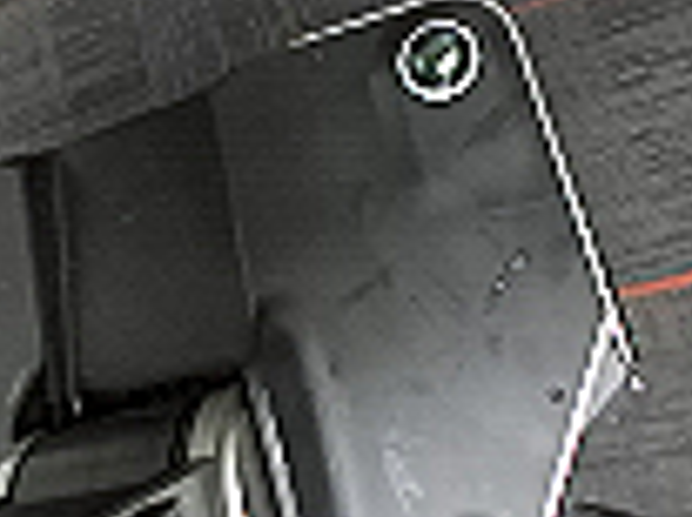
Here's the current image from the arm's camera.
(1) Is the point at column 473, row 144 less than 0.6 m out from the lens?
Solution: Yes
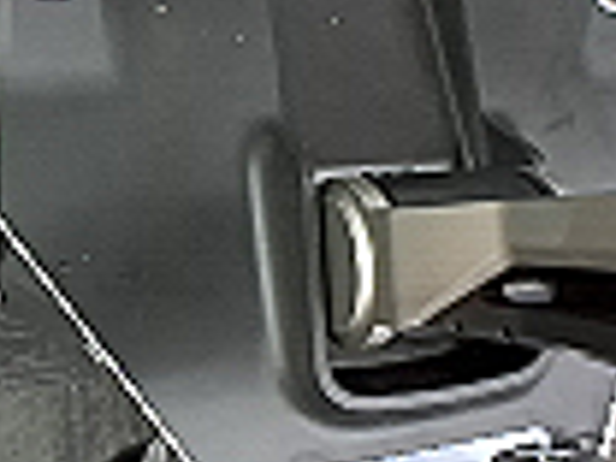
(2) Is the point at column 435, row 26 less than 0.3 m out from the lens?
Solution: No
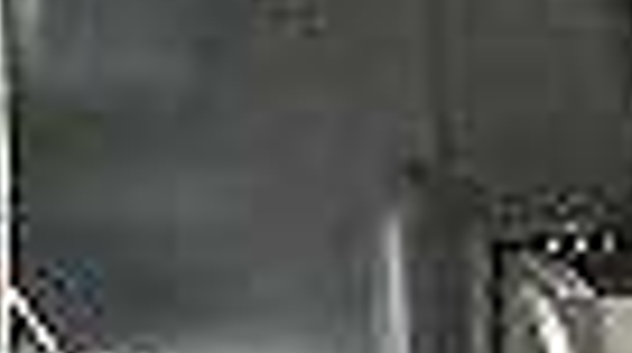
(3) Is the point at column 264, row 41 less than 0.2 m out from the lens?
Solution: No
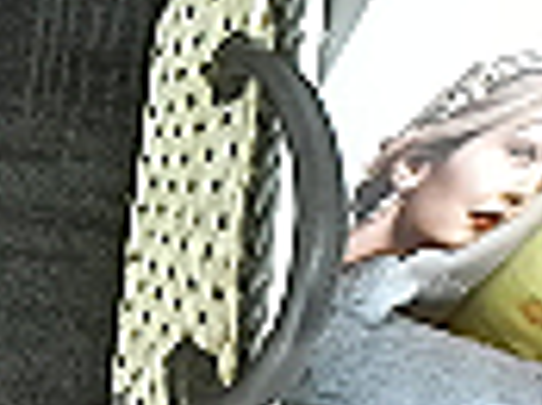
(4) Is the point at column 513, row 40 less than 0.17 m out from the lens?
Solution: No
